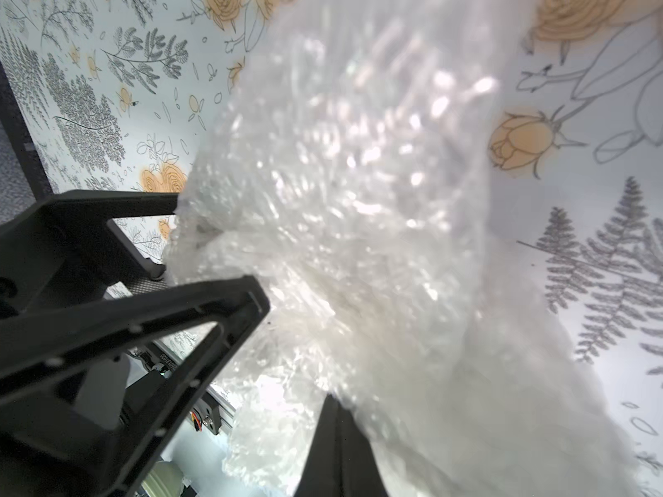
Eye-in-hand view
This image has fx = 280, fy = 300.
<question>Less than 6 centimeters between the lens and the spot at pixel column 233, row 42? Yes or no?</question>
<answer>no</answer>
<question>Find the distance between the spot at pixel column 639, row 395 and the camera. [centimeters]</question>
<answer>10.1 centimeters.</answer>
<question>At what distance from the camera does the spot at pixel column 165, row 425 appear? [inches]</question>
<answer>Approximately 3.2 inches.</answer>
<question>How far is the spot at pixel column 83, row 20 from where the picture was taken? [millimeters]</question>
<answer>Estimated at 221 millimeters.</answer>
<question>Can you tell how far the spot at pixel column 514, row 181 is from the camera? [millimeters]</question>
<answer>About 100 millimeters.</answer>
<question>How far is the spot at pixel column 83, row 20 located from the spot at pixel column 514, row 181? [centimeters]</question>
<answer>That's roughly 32.0 centimeters.</answer>
